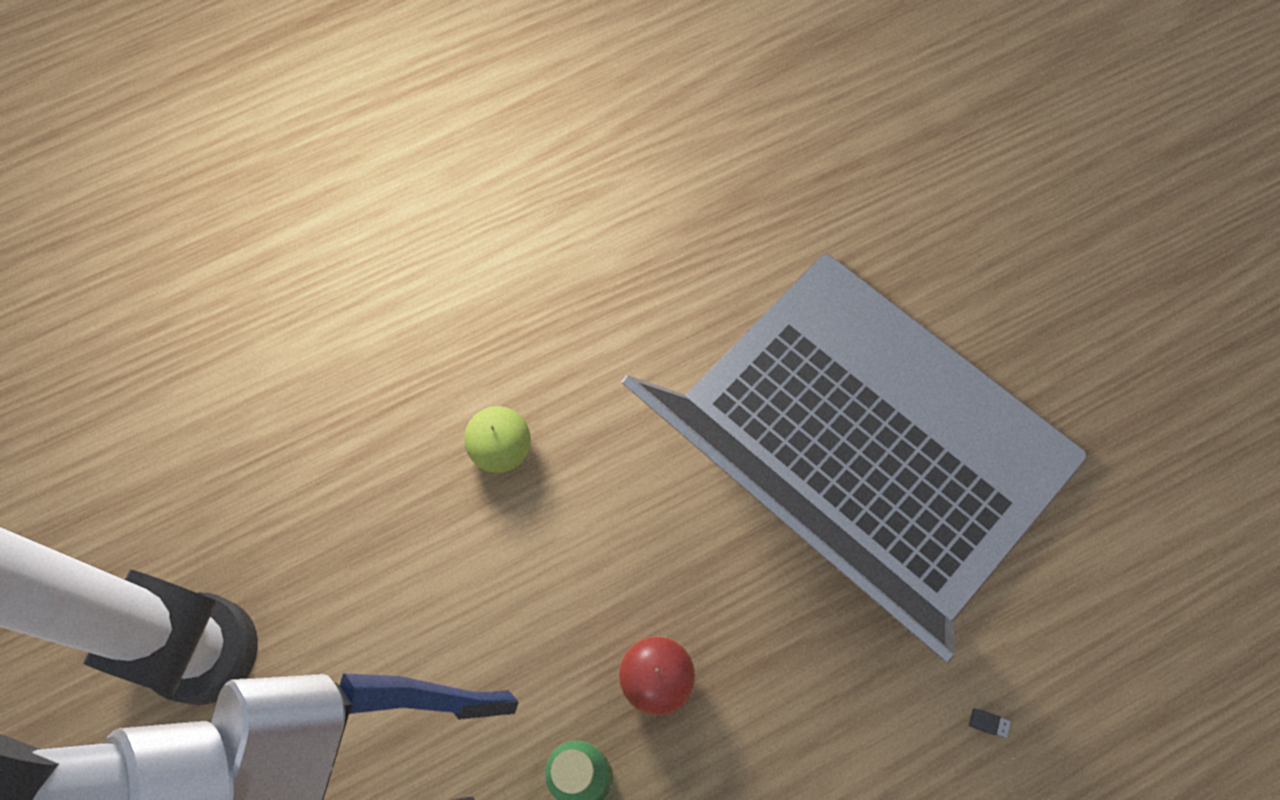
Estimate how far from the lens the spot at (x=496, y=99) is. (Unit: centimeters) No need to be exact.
Roughly 116 cm

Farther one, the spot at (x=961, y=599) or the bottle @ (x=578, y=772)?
The spot at (x=961, y=599)

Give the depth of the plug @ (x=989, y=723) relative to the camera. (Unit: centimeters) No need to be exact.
Roughly 92 cm

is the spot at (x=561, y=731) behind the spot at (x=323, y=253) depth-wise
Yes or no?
No

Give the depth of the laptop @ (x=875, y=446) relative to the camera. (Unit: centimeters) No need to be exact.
Roughly 100 cm

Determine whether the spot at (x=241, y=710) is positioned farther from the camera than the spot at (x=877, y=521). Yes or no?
No

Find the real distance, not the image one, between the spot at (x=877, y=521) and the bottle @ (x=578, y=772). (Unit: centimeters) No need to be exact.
Roughly 36 cm

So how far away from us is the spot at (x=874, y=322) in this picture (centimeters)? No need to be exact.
Roughly 105 cm

